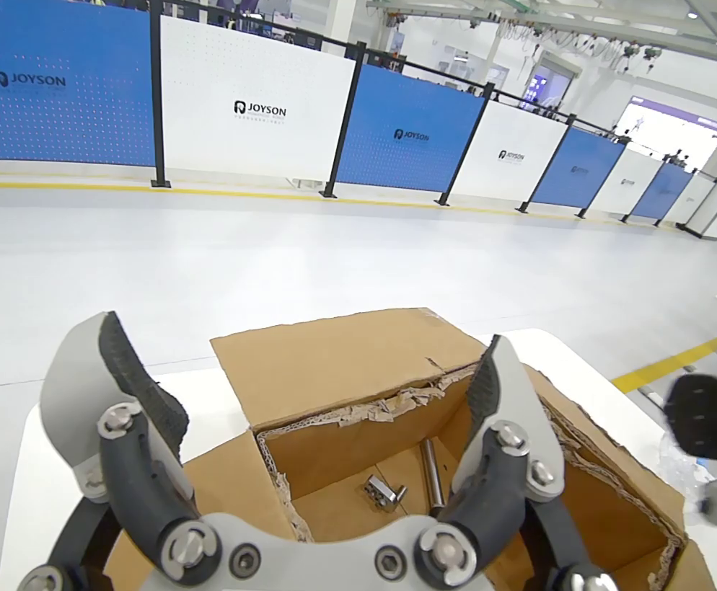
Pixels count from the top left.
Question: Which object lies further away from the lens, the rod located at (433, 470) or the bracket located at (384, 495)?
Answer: the rod

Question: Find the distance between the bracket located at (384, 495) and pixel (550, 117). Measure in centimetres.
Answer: 483.7 centimetres

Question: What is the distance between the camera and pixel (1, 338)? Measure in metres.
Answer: 1.020 metres

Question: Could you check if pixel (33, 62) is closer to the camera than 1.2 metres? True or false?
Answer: false

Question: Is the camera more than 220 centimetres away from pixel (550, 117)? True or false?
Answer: true

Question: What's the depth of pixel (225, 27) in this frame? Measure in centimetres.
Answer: 220.6 centimetres

